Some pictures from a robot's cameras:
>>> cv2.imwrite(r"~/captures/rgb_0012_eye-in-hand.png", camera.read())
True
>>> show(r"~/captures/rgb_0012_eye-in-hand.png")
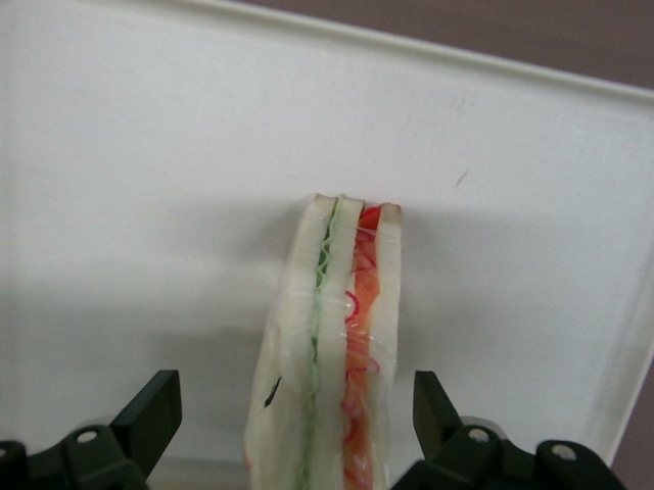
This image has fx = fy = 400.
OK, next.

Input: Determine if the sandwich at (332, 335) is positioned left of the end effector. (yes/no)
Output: no
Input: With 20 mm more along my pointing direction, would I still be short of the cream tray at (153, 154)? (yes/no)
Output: yes
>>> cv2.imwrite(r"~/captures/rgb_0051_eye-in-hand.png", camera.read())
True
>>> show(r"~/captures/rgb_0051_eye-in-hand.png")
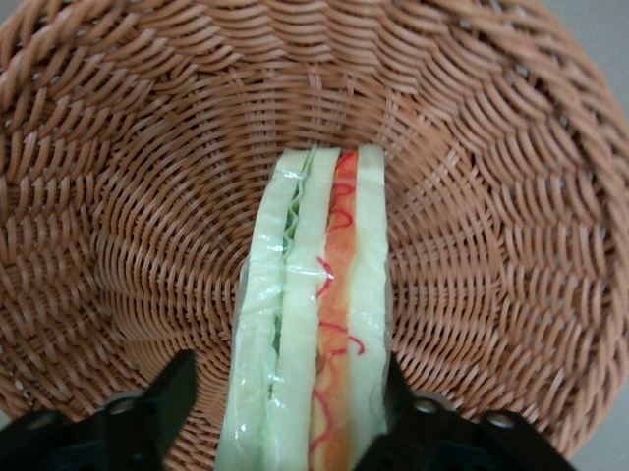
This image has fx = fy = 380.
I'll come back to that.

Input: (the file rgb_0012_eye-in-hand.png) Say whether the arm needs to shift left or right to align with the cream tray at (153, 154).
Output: left
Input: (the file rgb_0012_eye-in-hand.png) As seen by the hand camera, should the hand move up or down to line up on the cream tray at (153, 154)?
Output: up
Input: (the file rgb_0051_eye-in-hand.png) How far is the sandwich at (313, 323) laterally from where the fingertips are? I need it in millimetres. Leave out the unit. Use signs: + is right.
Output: 11
